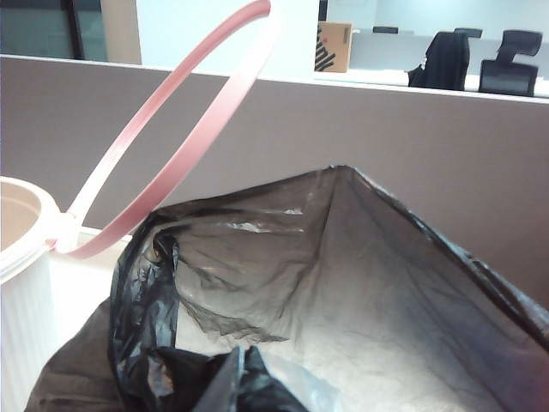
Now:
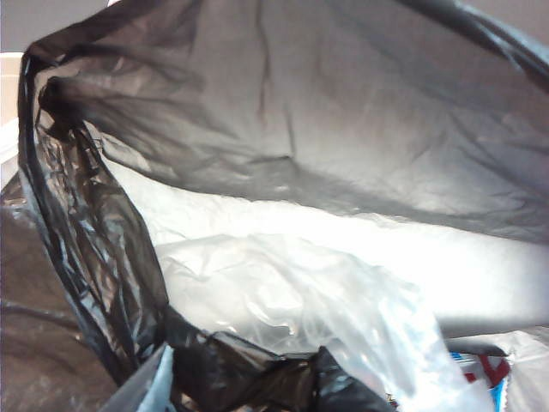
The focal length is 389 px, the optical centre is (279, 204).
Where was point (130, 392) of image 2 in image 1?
on the gripper
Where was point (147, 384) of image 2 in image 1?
on the gripper
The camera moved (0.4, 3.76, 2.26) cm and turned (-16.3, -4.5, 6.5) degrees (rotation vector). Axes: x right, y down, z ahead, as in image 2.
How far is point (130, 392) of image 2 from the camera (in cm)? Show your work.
Match in image 1: it moves with the camera, so can't triangulate
Depth by eye ≈ 7.8 cm
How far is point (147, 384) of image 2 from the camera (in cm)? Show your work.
Match in image 1: it moves with the camera, so can't triangulate
Depth by eye ≈ 8.1 cm
